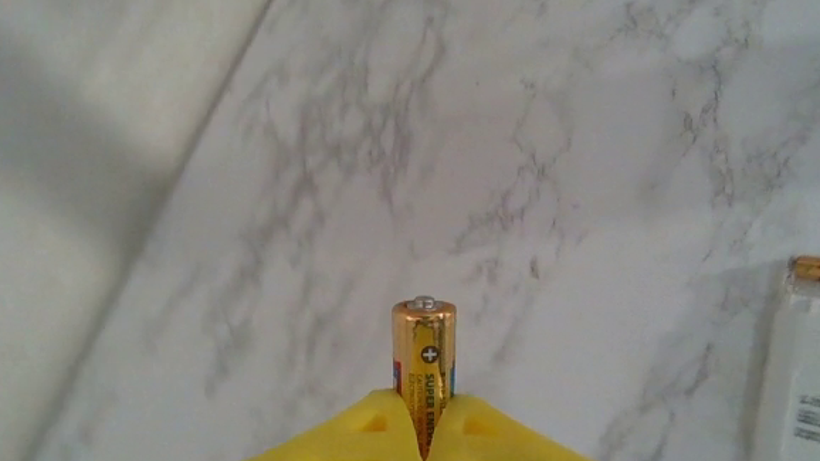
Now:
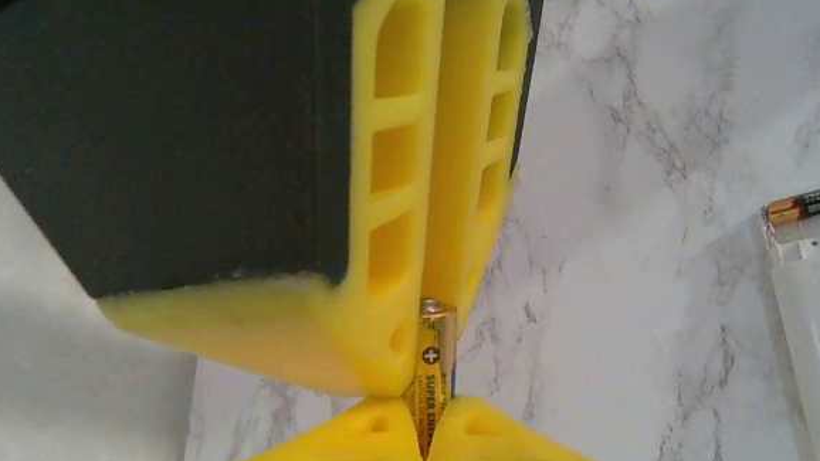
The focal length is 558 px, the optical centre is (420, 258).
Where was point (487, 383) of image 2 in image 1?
[468, 316]
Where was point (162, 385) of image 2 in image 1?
[131, 200]
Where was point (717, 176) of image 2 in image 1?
[759, 214]
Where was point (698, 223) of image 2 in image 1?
[725, 249]
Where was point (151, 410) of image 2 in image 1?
[112, 219]
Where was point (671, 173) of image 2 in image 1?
[718, 196]
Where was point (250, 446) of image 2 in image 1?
[205, 290]
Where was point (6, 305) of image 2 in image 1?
[4, 53]
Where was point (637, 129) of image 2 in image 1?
[703, 144]
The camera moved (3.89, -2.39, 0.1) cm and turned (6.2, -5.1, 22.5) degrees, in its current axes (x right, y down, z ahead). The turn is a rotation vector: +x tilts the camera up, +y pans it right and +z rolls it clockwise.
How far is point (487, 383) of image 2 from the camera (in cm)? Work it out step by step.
Match in image 1: (468, 316)
Lens distortion: small
Corrected for the turn = (468, 316) rotated by (-6.2, 5.1, -22.5) degrees = (550, 344)
Parallax in x = 550 - 487 = 63 px
Pixels from centre = 550 - 420 = 130 px
Depth = (focal length * move right - pixels from centre * move ahead) / parallax = (558 * 3.89 - 130 * 0.1) / 63 = (2170.62 - 13) / 63 = 2157.62 / 63 = 34.2 cm
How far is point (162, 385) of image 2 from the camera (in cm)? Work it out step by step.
Match in image 1: (131, 200)
Lens distortion: small
Corrected for the turn = (131, 200) rotated by (-6.2, 5.1, -22.5) degrees = (200, 362)
Parallax in x = 200 - 162 = 38 px
Pixels from centre = 200 - 420 = -220 px
Depth = (focal length * move right - pixels from centre * move ahead) / parallax = (558 * 3.89 - (-220) * 0.1) / 38 = (2170.62 - (-22)) / 38 = 2192.62 / 38 = 57.7 cm
